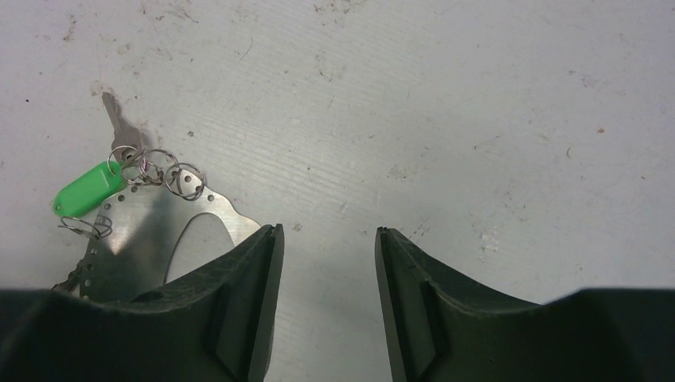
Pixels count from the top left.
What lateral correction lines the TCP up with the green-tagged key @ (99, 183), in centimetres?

15 centimetres left

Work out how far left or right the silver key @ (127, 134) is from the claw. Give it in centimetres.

13 centimetres left

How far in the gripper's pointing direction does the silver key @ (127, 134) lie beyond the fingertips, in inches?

about 4 inches

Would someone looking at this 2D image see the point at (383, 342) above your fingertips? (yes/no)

no

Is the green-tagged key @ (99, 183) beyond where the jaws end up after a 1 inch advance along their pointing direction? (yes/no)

yes

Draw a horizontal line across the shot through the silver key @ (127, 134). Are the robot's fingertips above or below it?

below

